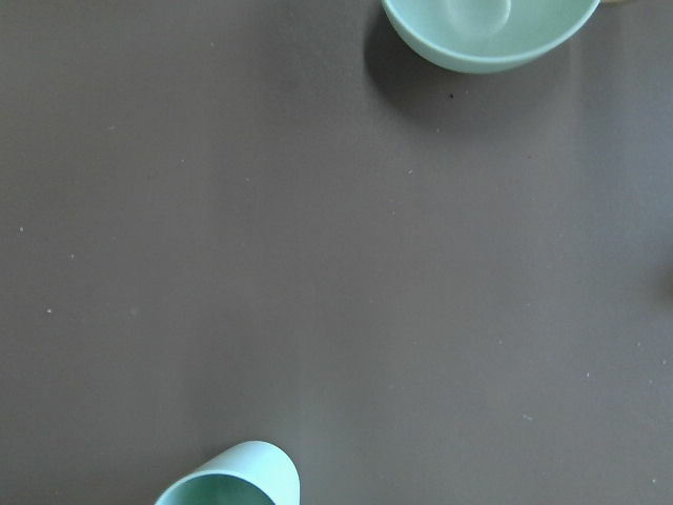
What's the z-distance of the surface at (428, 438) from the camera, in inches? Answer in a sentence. The distance between the lens and the surface at (428, 438) is 12.0 inches.
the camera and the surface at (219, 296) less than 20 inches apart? Yep
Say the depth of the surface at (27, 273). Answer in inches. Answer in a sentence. The distance between the lens and the surface at (27, 273) is 13.0 inches.
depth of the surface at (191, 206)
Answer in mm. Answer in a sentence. The surface at (191, 206) is at a depth of 326 millimeters.
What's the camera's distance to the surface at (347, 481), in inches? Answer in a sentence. The distance from the camera to the surface at (347, 481) is 12.1 inches.
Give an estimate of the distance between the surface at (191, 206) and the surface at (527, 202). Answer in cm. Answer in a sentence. The Euclidean distance from the surface at (191, 206) to the surface at (527, 202) measures 22.0 centimeters.
